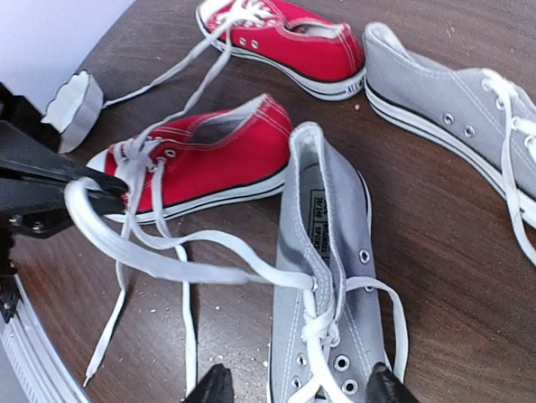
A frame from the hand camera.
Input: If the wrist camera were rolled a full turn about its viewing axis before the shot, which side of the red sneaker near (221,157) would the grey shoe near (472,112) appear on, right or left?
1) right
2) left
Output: 1)
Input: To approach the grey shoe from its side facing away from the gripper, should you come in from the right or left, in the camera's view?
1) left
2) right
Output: 2)
